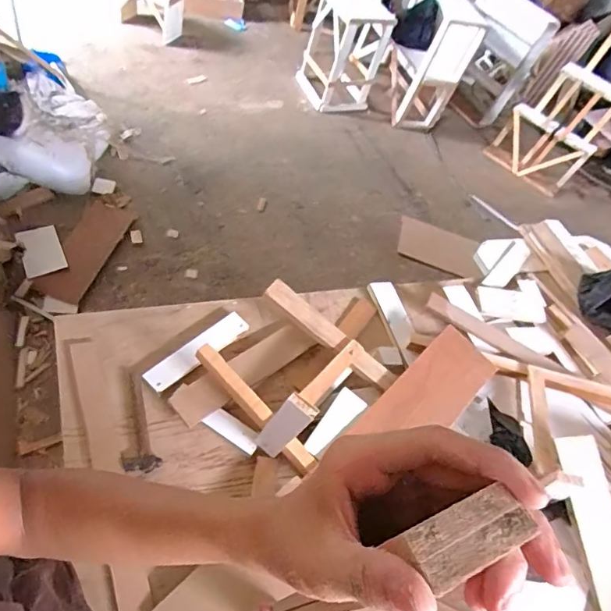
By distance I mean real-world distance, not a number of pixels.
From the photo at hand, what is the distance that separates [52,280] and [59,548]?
178.4 centimetres

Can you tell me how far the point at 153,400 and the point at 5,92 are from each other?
1889 millimetres

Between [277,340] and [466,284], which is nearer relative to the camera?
[277,340]

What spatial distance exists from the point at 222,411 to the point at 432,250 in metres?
1.877

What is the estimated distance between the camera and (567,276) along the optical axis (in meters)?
1.404

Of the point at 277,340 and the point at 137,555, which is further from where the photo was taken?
the point at 277,340

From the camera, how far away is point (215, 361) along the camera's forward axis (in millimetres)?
824

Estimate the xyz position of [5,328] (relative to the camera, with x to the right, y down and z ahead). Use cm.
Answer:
(-105.8, 7.9, 149.6)

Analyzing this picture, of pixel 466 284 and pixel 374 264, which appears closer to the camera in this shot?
pixel 466 284

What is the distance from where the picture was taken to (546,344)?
1203mm

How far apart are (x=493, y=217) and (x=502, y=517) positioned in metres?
2.821

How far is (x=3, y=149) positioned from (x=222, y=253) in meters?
1.018

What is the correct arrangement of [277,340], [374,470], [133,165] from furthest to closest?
[133,165] > [277,340] > [374,470]

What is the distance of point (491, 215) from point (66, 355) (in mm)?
2496

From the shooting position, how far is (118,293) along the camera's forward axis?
6.047 ft

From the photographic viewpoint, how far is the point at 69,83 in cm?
243.0

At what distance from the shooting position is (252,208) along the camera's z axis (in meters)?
2.324

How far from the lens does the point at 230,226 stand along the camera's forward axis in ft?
7.275

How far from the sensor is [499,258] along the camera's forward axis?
54.44 inches

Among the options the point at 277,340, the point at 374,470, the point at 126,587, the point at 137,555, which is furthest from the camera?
the point at 277,340

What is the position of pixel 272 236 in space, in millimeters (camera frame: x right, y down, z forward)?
(-177, -312, 2235)

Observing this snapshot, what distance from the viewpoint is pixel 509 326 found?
3.981 feet

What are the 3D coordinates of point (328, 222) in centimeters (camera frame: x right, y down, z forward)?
(8.3, -38.2, 234.7)
